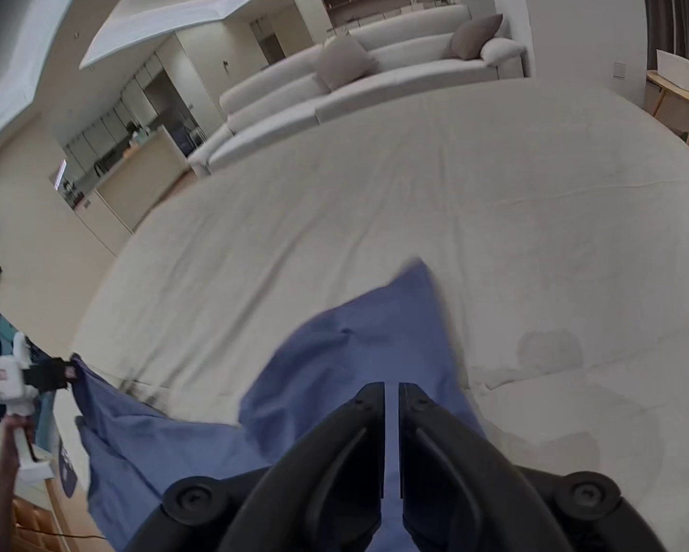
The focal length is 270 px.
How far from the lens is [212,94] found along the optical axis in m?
3.885

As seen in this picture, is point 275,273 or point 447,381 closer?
point 447,381

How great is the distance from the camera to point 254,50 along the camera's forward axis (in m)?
4.709

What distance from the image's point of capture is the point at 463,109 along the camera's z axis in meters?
0.476

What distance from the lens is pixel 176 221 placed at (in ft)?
2.655

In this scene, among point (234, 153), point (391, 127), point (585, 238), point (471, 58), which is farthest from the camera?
point (234, 153)

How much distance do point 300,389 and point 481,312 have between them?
173mm

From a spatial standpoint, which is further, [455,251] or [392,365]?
[455,251]

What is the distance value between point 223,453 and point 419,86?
5.665 ft

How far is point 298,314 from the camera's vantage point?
304mm

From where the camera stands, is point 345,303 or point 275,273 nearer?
point 345,303

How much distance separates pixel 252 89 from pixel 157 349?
8.210 ft

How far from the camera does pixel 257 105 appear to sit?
211.1 centimetres

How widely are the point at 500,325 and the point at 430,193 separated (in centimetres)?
20.6

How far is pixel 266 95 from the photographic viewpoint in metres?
2.059

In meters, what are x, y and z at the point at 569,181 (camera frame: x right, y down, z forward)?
(0.278, -0.122, 0.247)

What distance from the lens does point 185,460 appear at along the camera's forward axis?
0.234m

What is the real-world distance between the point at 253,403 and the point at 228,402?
5.8 cm

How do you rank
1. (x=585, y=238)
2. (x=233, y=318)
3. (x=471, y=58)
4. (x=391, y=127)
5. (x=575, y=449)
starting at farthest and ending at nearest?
(x=471, y=58) → (x=391, y=127) → (x=233, y=318) → (x=585, y=238) → (x=575, y=449)

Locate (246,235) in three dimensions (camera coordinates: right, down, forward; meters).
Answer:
(-0.181, -0.073, 0.479)

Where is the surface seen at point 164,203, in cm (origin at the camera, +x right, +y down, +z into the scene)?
(-94.3, -36.0, 119.5)

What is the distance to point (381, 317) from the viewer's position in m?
0.242
